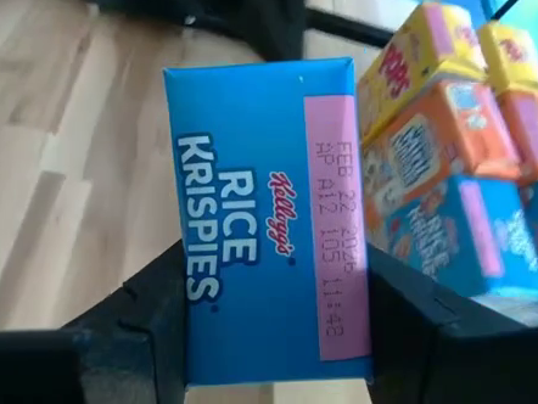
More than 8 cm wide: is that true of the blue cereal box at (264, 119)?
A. Yes B. No
Answer:
B. No
What's the overall length of the blue cereal box at (264, 119)?
A. 6.8 cm B. 11.5 cm
Answer:
A. 6.8 cm
Do you think the blue cereal box at (264, 119) or the yellow box at (515, 67) is closer to the camera?
A. the yellow box B. the blue cereal box
Answer:
B. the blue cereal box
